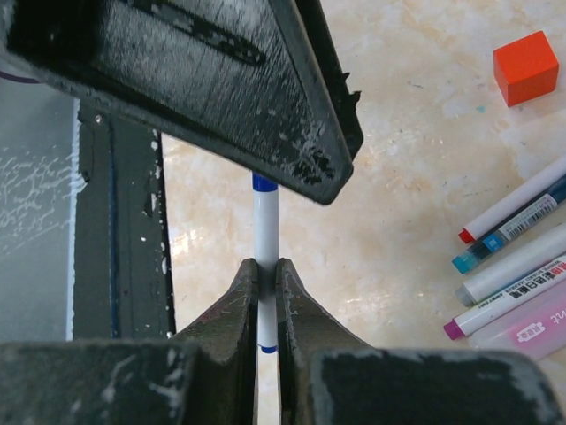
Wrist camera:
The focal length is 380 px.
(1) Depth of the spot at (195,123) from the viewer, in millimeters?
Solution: I'd estimate 91 mm.
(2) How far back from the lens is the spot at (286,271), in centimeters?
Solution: Estimated at 12.5 cm.
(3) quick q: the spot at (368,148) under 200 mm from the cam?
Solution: no
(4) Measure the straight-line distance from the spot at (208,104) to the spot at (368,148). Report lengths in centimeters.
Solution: Looks like 19.3 cm.
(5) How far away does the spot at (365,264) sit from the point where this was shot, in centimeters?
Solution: It's roughly 24.4 cm from the lens.
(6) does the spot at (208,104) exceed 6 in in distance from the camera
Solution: no
